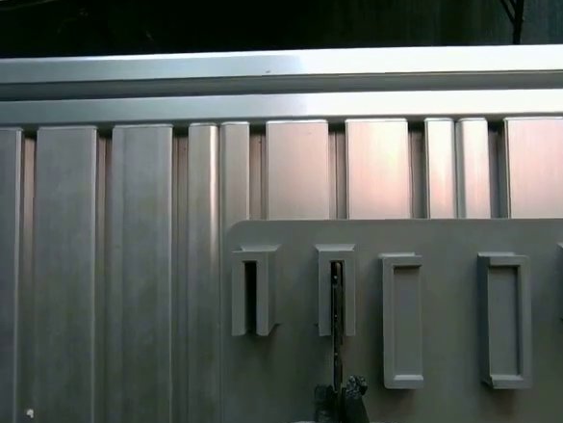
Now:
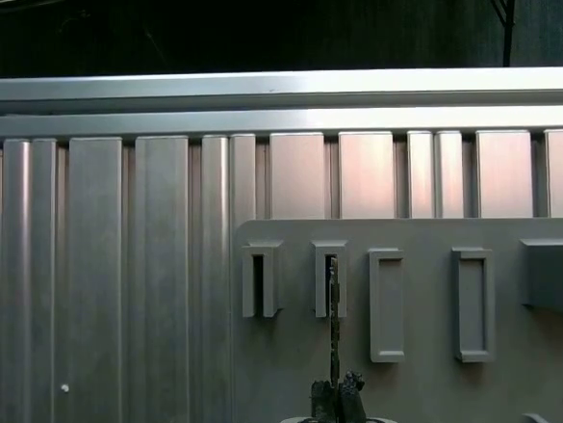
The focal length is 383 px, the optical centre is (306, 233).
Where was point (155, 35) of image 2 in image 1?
[154, 34]
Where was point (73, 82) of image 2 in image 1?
[41, 63]
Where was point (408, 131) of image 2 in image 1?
[426, 118]
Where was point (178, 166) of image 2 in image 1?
[161, 159]
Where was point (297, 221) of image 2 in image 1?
[298, 222]
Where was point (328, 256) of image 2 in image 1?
[333, 263]
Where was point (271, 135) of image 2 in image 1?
[268, 123]
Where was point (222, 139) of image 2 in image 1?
[212, 127]
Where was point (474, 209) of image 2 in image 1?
[503, 208]
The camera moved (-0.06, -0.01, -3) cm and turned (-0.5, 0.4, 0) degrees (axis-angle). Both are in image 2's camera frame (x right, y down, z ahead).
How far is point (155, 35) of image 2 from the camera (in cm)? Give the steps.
Same point in image 1: (154, 34)
Lens distortion: small
Corrected for the turn = (154, 34) rotated by (0.5, -0.4, 0) degrees = (150, 29)
Shift in y = 29 - 35 = -6 px, too small to triangulate
Depth: about 109.6 cm
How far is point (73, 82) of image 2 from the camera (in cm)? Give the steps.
Same point in image 1: (41, 63)
Lens distortion: small
Corrected for the turn = (41, 63) rotated by (0.5, -0.4, 0) degrees = (36, 58)
Shift in x = 36 - 73 = -37 px
Pixels from centre = 36 - 306 = -270 px
Depth = (focal length * move right - pixels from centre * move ahead) / shift = (383 * (-0.06) - (-270) * (-3)) / (-37) = (-22.98 - 810) / (-37) = -832.98 / (-37) = 22.5 cm
